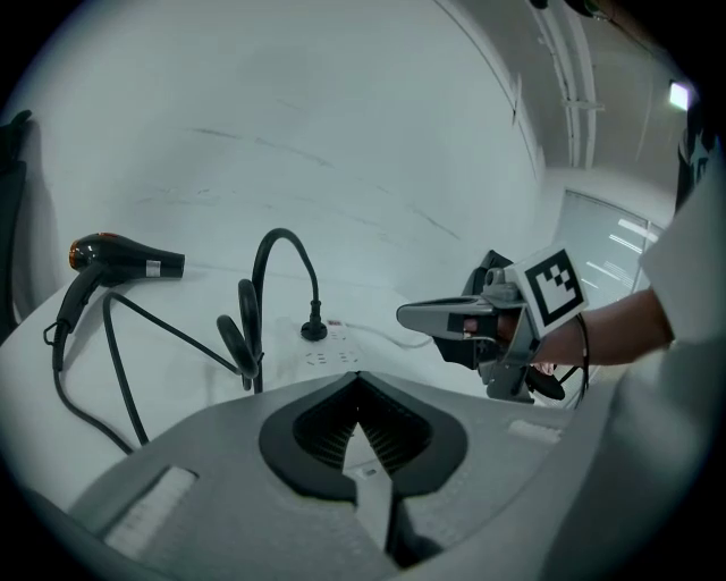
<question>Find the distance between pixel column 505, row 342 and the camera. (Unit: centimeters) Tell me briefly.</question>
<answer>In camera coordinates, pixel column 505, row 342 has a depth of 13.4 centimeters.</answer>
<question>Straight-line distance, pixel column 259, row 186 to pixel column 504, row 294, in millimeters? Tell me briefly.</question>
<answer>The 3D distance between pixel column 259, row 186 and pixel column 504, row 294 comes to 473 millimeters.</answer>
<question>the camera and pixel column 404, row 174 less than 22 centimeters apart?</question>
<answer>no</answer>
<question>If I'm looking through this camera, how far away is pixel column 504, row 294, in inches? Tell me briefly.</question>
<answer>Pixel column 504, row 294 lies at roughly 5.3 inches from the camera.</answer>
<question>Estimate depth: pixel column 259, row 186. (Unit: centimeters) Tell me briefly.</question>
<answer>The depth of pixel column 259, row 186 is 31.9 centimeters.</answer>
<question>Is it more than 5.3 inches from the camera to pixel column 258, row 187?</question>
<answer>yes</answer>
